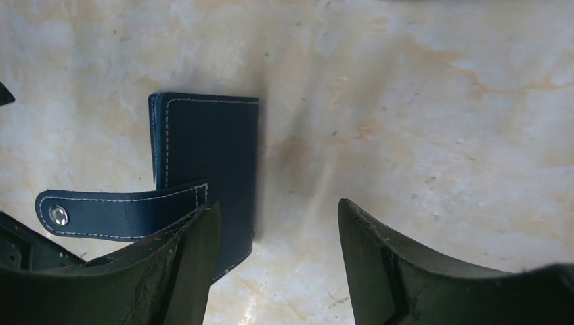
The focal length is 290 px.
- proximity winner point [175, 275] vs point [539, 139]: Point [175, 275]
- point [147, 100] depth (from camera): 21 centimetres
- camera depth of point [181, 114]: 14 centimetres
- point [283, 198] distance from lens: 20 centimetres
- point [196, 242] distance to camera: 11 centimetres
